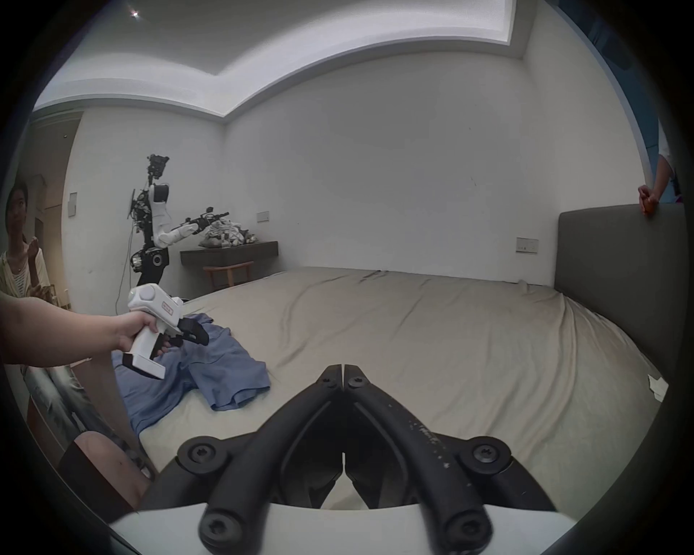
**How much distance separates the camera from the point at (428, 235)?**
1276 millimetres

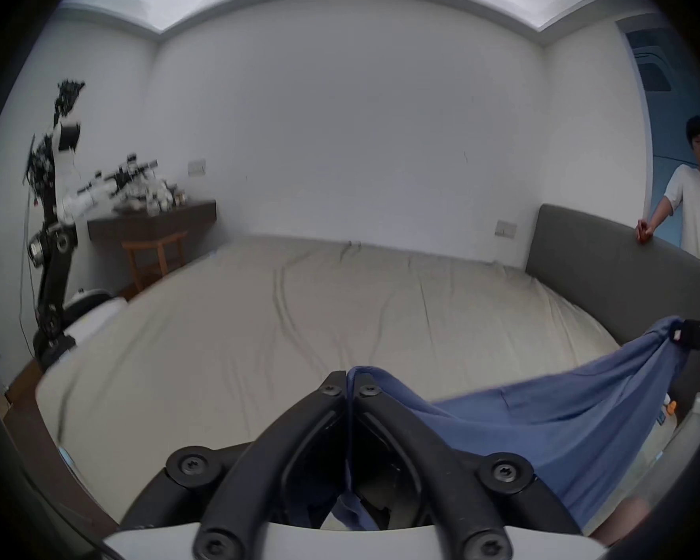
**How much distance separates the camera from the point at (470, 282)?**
994 millimetres

